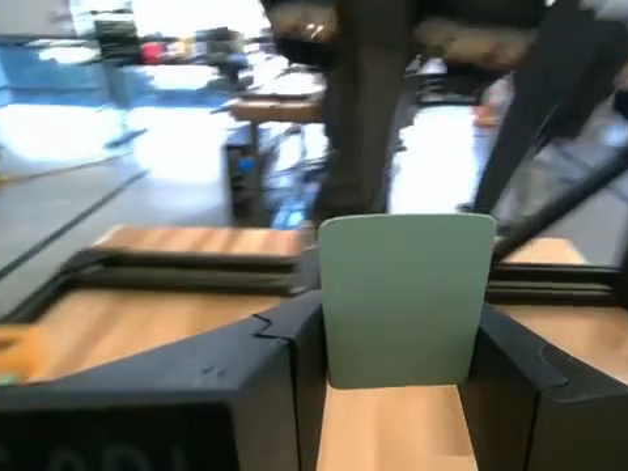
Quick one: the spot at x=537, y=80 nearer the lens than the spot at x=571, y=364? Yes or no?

No

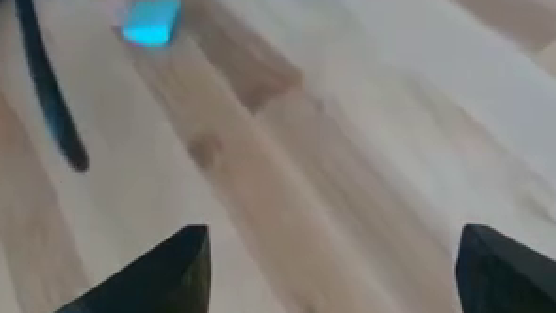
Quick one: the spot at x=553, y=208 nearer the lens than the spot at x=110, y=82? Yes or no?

Yes

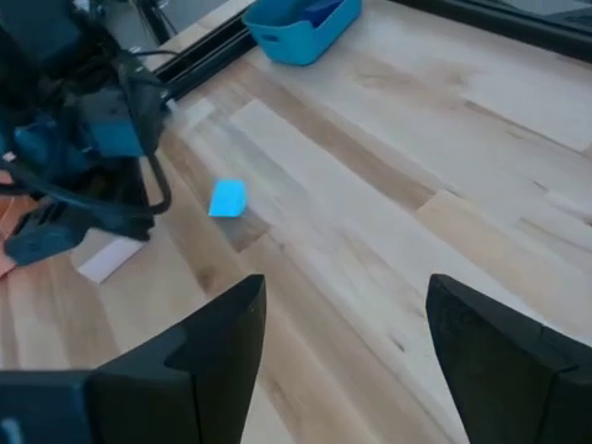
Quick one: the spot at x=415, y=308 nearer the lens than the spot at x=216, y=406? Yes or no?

No

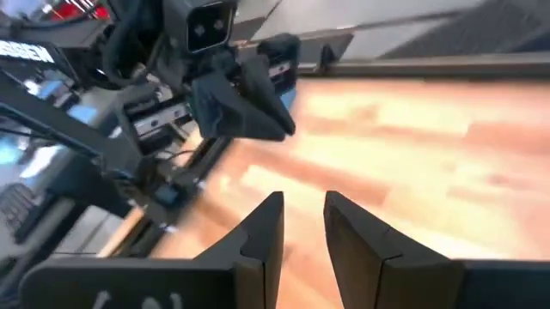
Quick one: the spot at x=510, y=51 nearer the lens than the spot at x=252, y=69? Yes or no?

No

